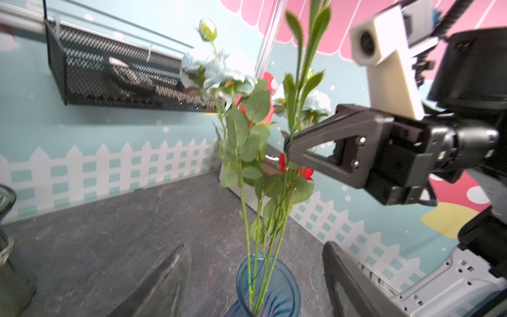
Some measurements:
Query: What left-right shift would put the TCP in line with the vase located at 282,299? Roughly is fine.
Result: 42 millimetres to the right.
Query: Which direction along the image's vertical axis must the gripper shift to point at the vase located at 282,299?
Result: Down.
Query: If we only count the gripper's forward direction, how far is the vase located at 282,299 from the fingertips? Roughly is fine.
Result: Approx. 89 millimetres.
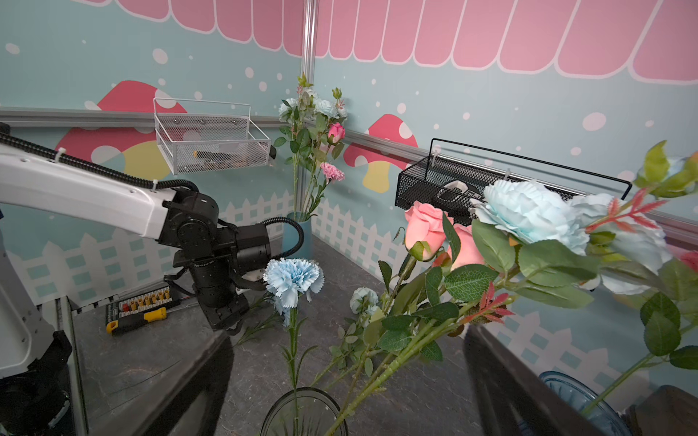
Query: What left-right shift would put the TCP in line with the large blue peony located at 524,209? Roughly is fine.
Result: 123 millimetres to the right.
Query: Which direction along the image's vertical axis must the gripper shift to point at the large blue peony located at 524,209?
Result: Up.
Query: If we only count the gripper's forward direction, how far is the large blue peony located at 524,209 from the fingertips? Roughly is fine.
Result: Approx. 89 millimetres.
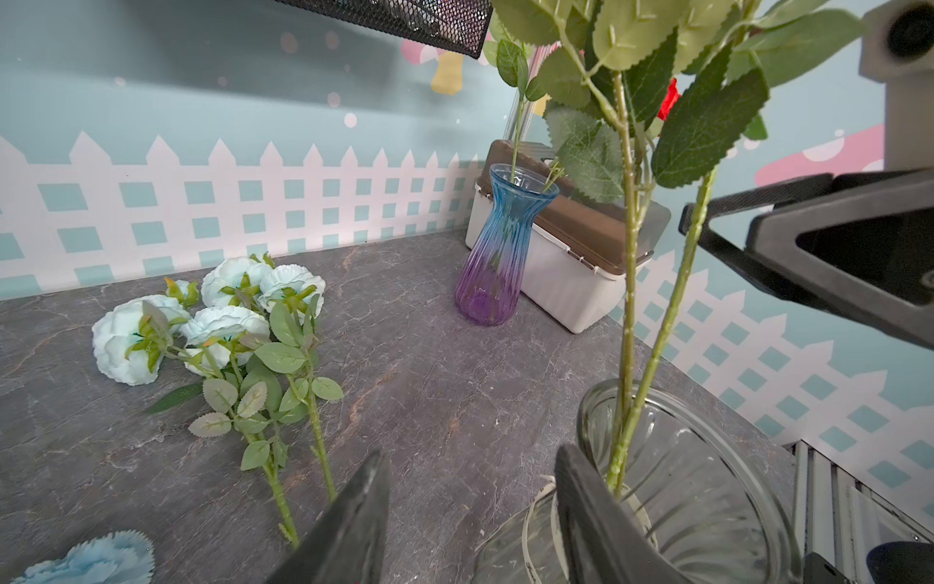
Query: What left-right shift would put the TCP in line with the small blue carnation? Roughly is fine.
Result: 229 millimetres to the left.
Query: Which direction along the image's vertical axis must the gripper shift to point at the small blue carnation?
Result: Down.
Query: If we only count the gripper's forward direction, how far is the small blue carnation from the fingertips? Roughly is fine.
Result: Approx. 49 millimetres.
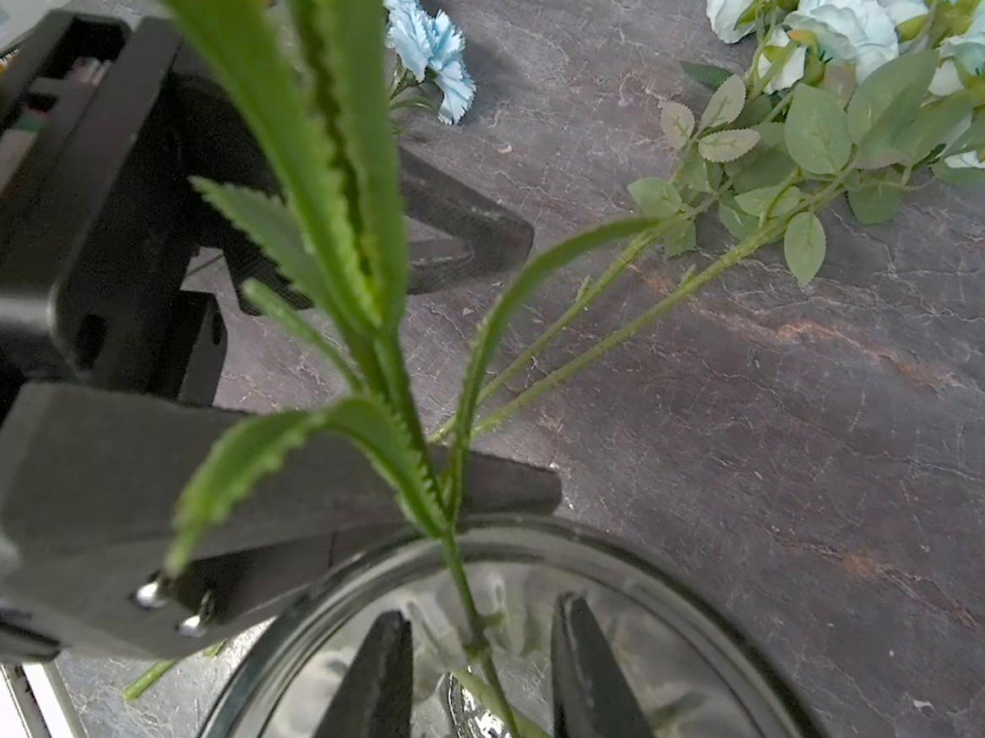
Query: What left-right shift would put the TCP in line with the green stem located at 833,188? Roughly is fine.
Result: 184 millimetres to the right.
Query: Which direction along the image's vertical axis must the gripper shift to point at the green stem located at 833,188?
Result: Up.
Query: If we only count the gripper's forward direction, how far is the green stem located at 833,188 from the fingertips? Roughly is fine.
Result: Approx. 233 millimetres.
